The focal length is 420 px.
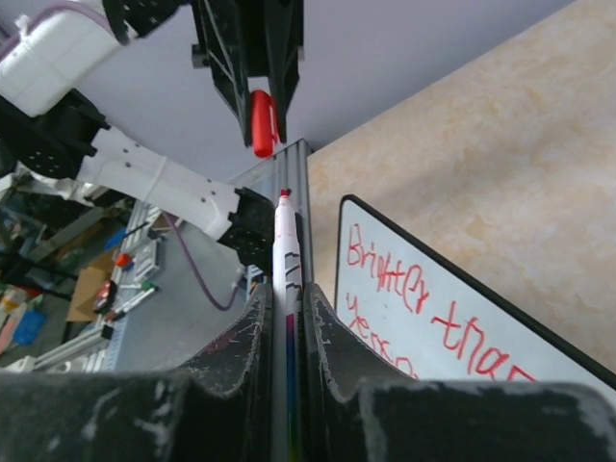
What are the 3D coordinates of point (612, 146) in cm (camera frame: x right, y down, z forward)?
(34.5, -9.5, 47.0)

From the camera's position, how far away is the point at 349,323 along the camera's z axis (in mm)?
461

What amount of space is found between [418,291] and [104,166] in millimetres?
383

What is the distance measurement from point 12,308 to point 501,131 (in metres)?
4.278

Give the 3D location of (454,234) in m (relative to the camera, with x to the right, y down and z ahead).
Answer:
(0.186, 0.004, 0.528)

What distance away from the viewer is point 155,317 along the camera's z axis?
82.9 centimetres

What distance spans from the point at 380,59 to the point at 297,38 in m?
0.504

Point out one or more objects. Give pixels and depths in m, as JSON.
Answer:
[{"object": "white marker", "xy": [286, 259], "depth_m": 0.148}]

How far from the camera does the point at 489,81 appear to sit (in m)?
0.644

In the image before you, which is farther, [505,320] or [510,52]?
[510,52]

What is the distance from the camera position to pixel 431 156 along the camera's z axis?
0.628 metres

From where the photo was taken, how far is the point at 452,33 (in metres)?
0.710

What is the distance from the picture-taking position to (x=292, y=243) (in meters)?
0.156

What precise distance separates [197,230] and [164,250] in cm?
10.7

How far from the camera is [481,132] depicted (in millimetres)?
597

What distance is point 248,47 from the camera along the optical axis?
27.6 cm

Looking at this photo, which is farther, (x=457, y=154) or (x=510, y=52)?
(x=510, y=52)

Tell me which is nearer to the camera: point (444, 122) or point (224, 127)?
point (444, 122)
